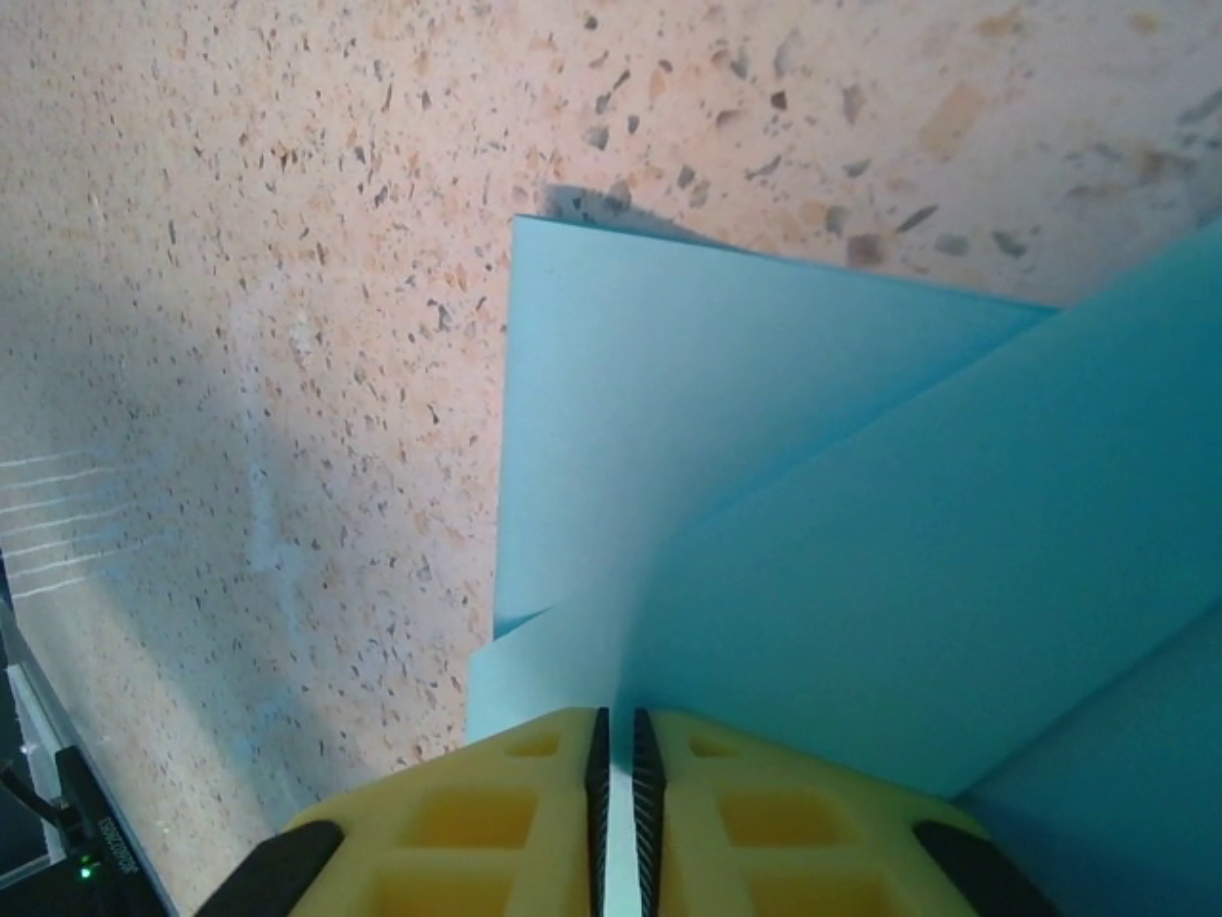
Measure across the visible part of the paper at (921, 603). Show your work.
True span ≈ 3.1 cm
Endpoints: (831, 448), (1009, 753)
Span in pixels = √((1009 - 831)² + (753 - 448)²) = 353 px
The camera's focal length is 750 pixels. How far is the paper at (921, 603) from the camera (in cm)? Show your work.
Distance = focal length · true span / span in pixels = 750 · 3.1 / 353 = 6.6 cm
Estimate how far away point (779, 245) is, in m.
0.069
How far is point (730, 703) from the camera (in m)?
0.083
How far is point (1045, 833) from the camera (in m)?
0.064
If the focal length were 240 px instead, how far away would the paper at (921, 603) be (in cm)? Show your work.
Distance = focal length · true span / span in pixels = 240 · 3.1 / 353 = 2.1 cm
